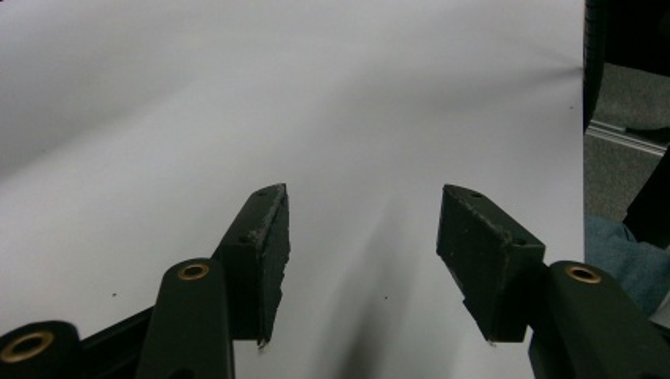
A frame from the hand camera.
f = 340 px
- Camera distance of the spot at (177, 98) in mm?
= 216
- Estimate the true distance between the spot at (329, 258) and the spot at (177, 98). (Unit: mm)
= 145
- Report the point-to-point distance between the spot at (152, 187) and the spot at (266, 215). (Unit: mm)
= 119
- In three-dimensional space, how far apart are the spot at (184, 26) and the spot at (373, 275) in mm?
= 248
